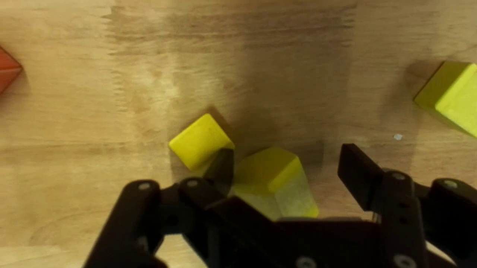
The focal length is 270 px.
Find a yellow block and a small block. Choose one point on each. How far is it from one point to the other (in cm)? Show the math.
Yellow block: at (272, 179), depth ≈ 13.4 cm
Small block: at (201, 143), depth ≈ 15.5 cm
Difference in the image plane ≈ 4.2 cm
Depth difference = 15.5 − 13.4 = 2.1 cm
Total distance = √(difference in the image plane² + depth difference²) = √(4.2² + 2.1²) = 4.7 cm
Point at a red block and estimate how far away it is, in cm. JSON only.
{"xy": [7, 70], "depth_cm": 14.4}
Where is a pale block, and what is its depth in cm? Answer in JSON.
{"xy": [458, 96], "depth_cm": 14.3}
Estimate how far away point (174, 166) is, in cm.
17.5
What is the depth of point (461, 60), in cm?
15.7
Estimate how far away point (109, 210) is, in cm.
18.6
